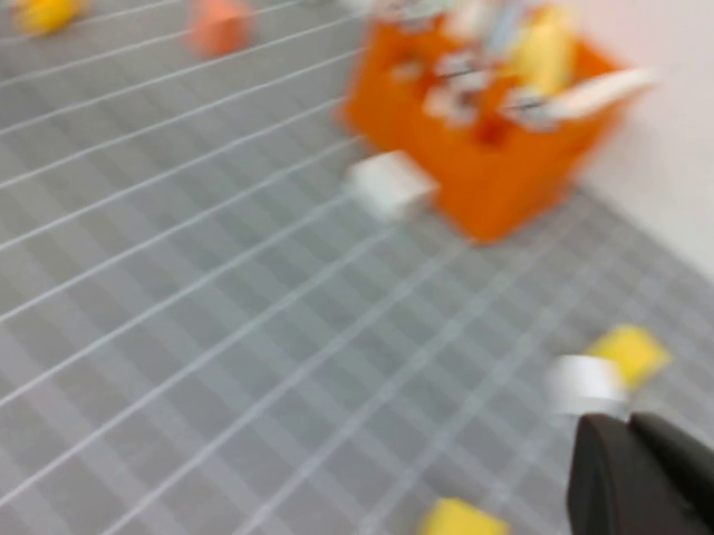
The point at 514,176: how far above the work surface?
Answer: Its height is 0.074 meters.
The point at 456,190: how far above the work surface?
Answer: It's 0.027 meters up.
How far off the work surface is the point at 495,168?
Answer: It's 0.069 meters up.
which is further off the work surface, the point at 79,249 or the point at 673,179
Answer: It's the point at 673,179.
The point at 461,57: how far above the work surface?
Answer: It's 0.119 meters up.
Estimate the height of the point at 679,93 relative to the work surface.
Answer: Its height is 0.117 meters.
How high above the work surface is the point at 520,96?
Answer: Its height is 0.127 meters.
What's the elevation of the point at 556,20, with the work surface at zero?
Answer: It's 0.149 meters up.
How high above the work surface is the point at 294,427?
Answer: It's 0.000 meters up.
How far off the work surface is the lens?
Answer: It's 0.365 meters up.
